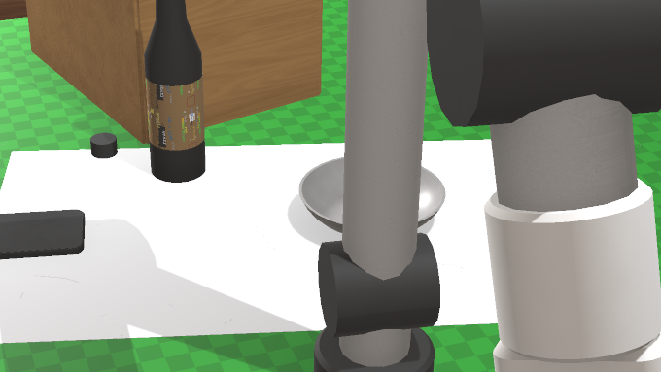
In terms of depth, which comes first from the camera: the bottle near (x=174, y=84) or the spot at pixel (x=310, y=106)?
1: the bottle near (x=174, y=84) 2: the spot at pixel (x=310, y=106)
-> 1: the bottle near (x=174, y=84)
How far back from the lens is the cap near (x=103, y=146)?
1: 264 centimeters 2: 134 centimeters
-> 2: 134 centimeters
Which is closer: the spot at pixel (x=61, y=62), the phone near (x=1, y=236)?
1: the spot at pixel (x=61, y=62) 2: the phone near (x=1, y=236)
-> 2: the phone near (x=1, y=236)
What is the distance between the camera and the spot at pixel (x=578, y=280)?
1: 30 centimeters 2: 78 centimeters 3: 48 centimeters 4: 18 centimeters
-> 3: 48 centimeters
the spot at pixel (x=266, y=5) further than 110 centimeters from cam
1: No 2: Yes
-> 2: Yes
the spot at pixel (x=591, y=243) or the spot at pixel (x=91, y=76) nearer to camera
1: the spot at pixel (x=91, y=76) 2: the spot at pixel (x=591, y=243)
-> 2: the spot at pixel (x=591, y=243)
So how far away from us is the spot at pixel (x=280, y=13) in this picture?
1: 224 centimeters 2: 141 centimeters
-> 2: 141 centimeters
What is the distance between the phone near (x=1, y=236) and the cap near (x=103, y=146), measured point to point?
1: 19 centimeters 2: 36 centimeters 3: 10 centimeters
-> 1: 19 centimeters
